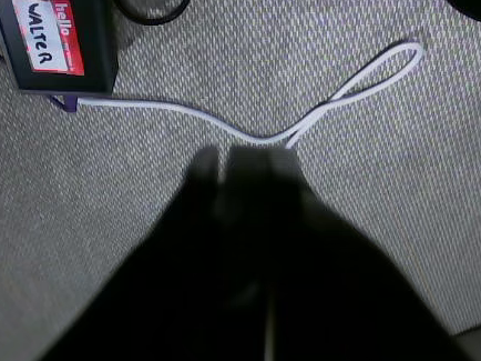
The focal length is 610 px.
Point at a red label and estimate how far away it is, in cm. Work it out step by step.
Location: (53, 36)
Edge pixels: (22, 39), (76, 28)
Span in pixels = √((76 − 22)² + (39 − 28)²) = 55 px
True span ≈ 5.1 cm
Distance from the camera = focal length × true span / span in pixels = 610 × 5.1 / 55 = 56.6 cm
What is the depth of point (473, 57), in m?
0.67
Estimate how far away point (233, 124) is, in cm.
72.9
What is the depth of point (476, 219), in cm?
88.6
